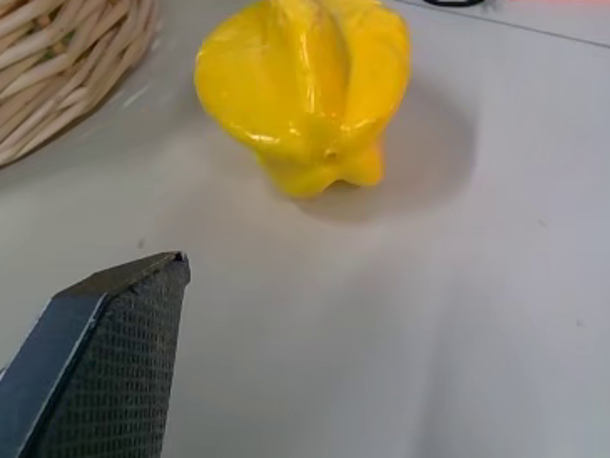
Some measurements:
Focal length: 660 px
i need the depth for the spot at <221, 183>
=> 237 mm
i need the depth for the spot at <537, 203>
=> 222 mm
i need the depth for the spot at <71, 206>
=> 228 mm
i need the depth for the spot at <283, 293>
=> 201 mm
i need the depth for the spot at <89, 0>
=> 243 mm
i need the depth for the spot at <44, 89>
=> 238 mm
